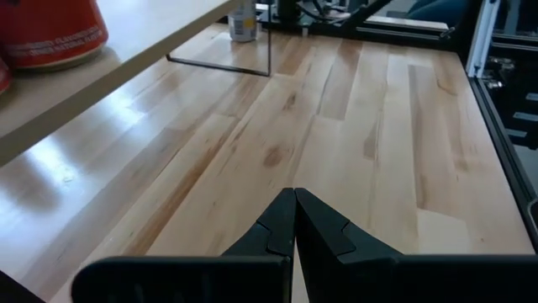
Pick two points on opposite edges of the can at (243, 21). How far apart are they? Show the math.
True span ≈ 5.5 cm
Endpoints: (229, 21), (255, 21)
Span in the image = 255 - 229 = 26 px
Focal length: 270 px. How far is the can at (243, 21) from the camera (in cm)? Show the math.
Distance = focal length * true span / span in the image = 270 * 5.5 / 26 = 57.1 cm
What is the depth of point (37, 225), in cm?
24.7
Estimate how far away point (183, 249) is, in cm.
23.2
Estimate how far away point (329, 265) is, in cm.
6.3
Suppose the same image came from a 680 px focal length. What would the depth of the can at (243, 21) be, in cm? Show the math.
Distance = focal length * true span / span in the image = 680 * 5.5 / 26 = 143.8 cm
